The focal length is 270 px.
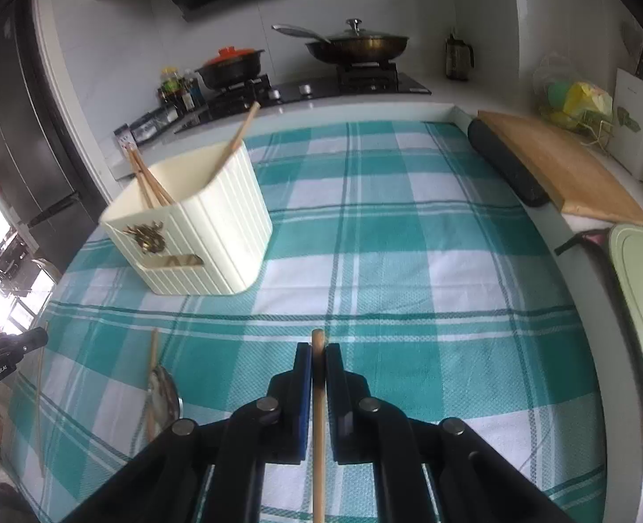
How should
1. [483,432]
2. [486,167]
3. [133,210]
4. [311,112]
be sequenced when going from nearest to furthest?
1. [483,432]
2. [133,210]
3. [486,167]
4. [311,112]

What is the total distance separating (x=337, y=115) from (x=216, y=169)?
381 millimetres

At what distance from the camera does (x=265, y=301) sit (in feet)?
0.895

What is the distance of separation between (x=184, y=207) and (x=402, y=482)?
22.3 centimetres

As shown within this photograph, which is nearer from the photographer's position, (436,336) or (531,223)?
(436,336)

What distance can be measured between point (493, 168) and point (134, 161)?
1.812 ft

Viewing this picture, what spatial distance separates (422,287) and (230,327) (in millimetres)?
194

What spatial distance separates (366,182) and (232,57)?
681mm

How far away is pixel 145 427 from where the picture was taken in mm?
184

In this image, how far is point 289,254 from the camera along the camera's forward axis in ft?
1.029

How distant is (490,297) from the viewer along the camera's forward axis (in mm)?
229

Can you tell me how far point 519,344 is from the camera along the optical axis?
0.190m

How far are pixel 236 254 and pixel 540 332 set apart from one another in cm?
30.8

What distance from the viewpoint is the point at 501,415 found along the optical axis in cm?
15.3

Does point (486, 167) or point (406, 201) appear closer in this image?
point (406, 201)

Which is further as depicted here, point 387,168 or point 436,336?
point 387,168

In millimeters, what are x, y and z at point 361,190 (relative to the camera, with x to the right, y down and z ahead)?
(57, -102, 380)

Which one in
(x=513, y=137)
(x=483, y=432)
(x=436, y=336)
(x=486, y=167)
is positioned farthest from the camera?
(x=486, y=167)

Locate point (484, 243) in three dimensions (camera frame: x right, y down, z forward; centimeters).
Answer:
(18.9, -2.3, 27.6)

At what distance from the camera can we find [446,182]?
1.205 feet

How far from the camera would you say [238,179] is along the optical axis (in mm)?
254

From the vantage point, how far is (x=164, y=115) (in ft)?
2.622

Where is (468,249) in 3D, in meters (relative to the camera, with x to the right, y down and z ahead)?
(0.164, -0.015, 0.274)
